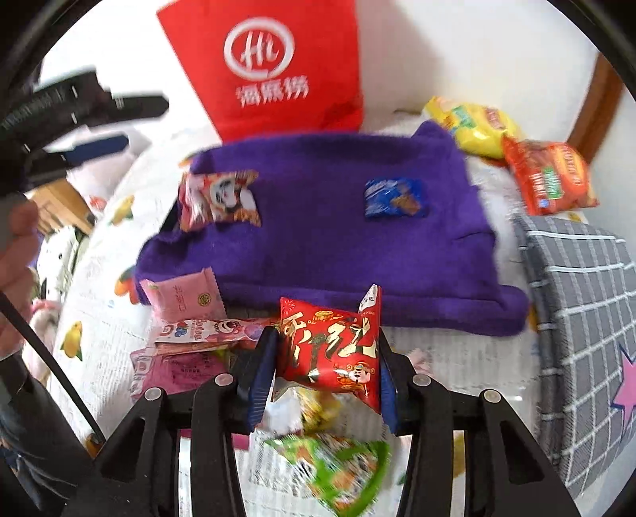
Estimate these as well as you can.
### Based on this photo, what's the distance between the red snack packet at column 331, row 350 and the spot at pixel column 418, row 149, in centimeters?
Somewhere around 25.6 centimetres.

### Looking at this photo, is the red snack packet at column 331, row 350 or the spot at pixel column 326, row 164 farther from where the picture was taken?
The spot at pixel column 326, row 164.

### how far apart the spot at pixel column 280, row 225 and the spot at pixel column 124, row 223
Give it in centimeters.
I'd say 28.8 centimetres.

